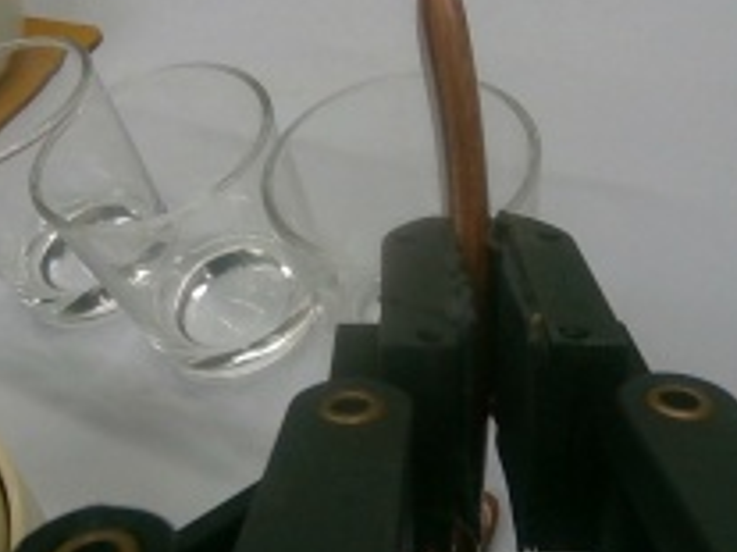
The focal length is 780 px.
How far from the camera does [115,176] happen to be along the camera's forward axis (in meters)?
0.26

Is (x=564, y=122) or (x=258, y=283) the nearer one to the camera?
(x=258, y=283)

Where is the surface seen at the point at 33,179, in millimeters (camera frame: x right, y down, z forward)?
(-96, -28, 224)

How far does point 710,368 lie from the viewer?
0.782 ft

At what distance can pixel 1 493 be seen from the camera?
0.19 m

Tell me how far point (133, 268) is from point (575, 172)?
0.565ft

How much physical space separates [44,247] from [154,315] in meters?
0.06

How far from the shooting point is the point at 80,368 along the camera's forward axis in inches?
11.41

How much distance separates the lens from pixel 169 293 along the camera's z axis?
0.767 feet

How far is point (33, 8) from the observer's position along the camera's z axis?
48.3 cm

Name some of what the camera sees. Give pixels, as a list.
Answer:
- brown spoon [457, 122]

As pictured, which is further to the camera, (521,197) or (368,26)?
(368,26)

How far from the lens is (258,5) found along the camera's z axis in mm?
433

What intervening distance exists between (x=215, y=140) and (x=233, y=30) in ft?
0.59

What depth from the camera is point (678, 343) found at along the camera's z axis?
0.806 ft

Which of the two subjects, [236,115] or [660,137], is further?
[660,137]

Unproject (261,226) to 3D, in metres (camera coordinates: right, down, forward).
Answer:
(-0.031, -0.015, 0.226)

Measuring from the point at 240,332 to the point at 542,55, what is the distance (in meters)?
0.20
